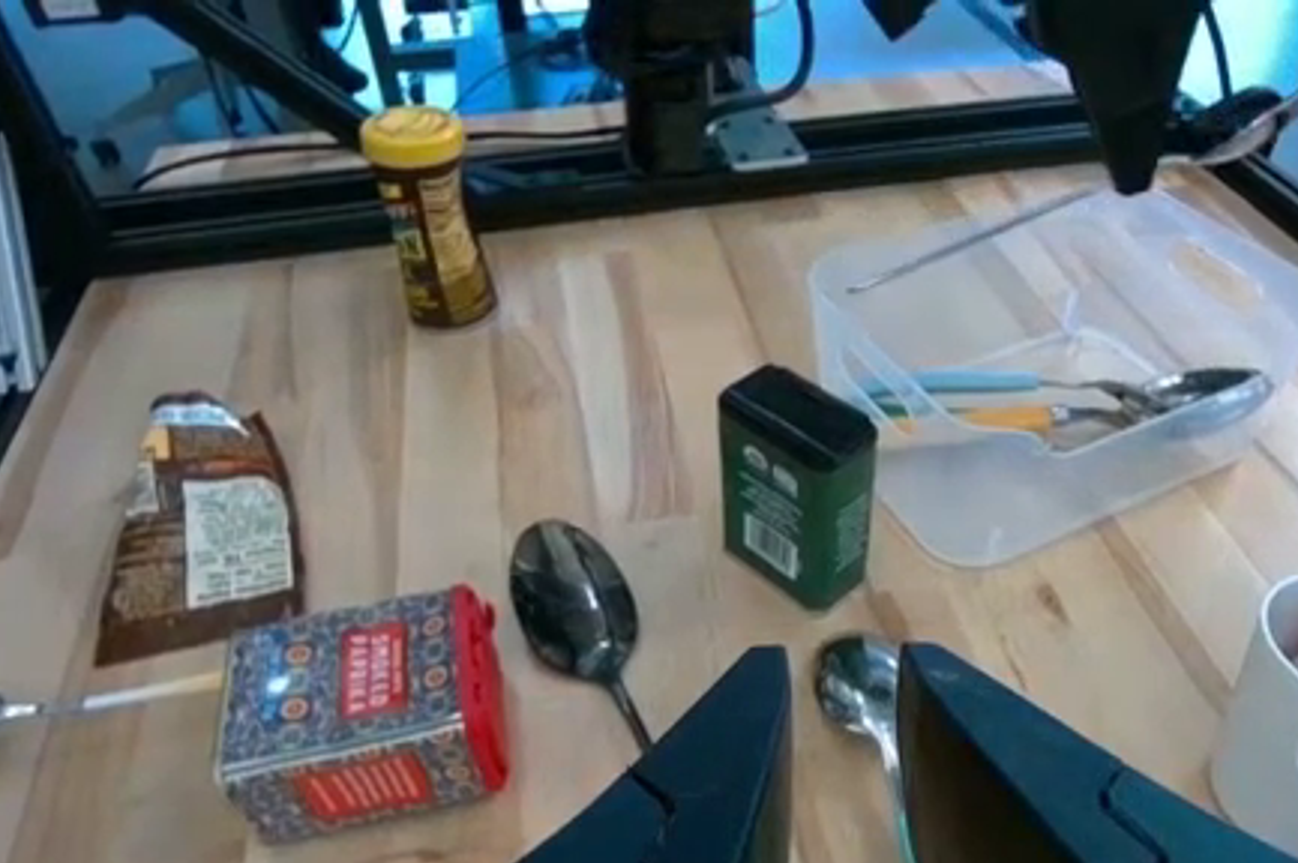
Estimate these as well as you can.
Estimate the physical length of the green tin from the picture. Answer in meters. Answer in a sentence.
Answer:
Based on the photo, the length of the green tin is estimated at 0.088 metres.
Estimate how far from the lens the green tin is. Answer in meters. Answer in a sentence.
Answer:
The distance between the camera and the green tin comes out to 0.346 metres.
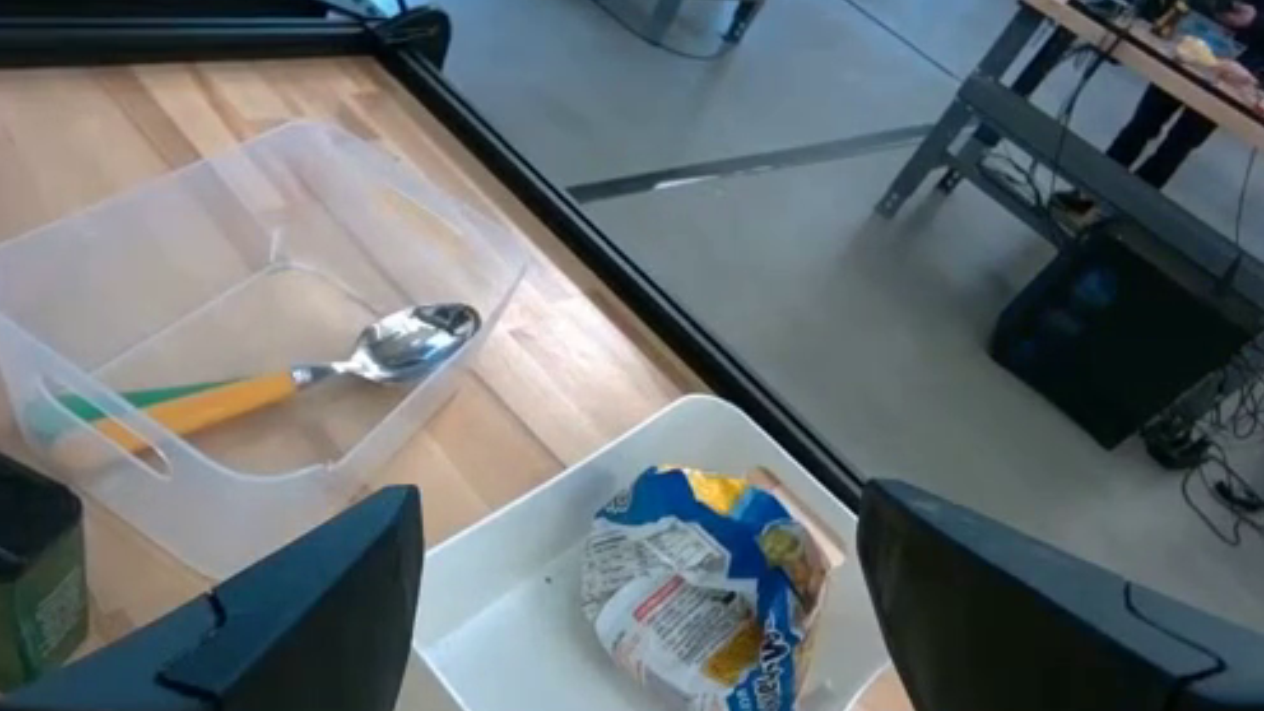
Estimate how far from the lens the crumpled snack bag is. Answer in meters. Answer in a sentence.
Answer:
The distance between the camera and the crumpled snack bag comes out to 0.311 metres.
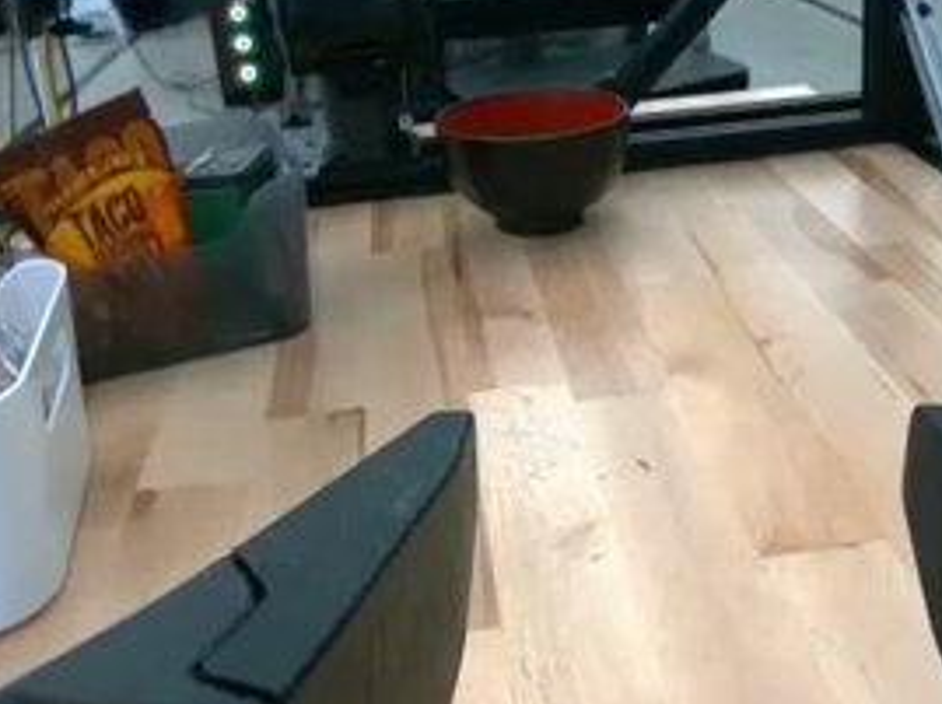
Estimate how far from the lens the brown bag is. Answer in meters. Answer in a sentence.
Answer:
The distance between the camera and the brown bag comes out to 0.505 metres.
